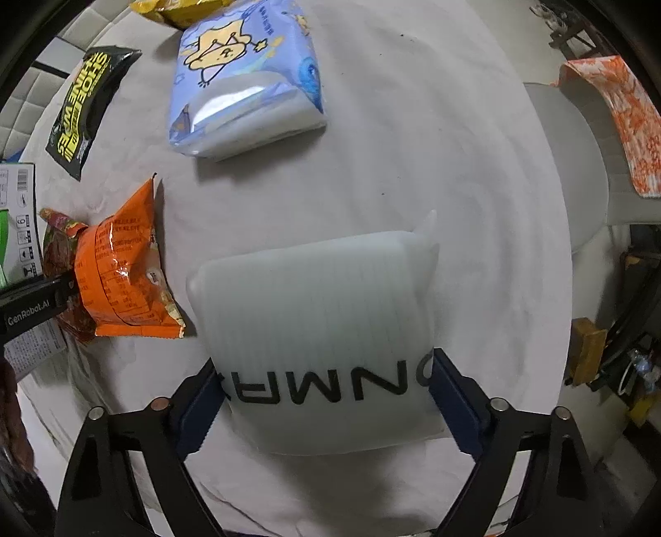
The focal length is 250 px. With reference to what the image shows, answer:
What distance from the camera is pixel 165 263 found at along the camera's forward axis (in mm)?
130

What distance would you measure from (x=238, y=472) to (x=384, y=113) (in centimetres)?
28.3

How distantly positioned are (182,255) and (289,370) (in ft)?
0.309

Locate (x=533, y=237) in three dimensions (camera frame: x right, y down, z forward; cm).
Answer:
(11.5, -2.4, 10.6)

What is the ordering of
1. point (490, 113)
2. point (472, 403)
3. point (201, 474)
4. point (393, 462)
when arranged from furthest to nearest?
point (201, 474) → point (393, 462) → point (490, 113) → point (472, 403)

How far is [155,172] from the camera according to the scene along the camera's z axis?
11.9cm

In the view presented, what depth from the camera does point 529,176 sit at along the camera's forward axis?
0.329 ft

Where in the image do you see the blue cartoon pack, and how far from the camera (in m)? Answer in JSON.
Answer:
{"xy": [248, 79], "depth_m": 0.079}

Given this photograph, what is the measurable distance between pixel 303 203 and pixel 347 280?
54mm

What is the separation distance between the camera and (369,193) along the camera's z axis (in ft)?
0.369

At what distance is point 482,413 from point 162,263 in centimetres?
17.2

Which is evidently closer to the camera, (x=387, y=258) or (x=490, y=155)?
(x=387, y=258)

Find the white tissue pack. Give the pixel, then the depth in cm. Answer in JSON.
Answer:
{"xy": [322, 331], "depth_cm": 8.1}

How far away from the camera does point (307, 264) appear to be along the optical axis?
83 millimetres

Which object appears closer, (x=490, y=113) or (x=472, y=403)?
(x=472, y=403)

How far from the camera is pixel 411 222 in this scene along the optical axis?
11.3cm

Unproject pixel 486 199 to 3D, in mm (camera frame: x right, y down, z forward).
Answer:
(80, -41, 106)

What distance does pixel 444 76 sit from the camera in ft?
0.307

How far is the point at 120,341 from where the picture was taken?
0.149 m
